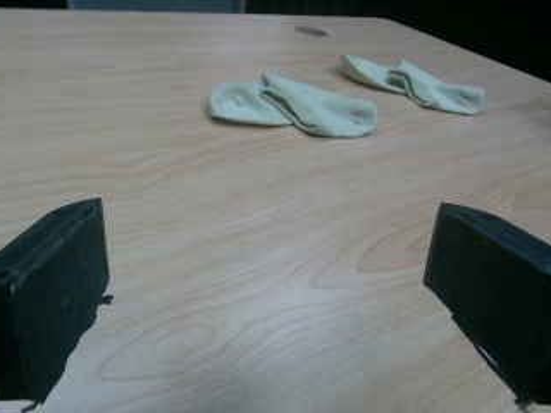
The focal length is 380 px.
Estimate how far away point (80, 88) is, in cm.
30.4
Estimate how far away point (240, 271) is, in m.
0.176
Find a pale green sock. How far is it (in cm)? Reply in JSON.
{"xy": [333, 116], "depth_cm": 31.1}
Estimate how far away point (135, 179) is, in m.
0.218
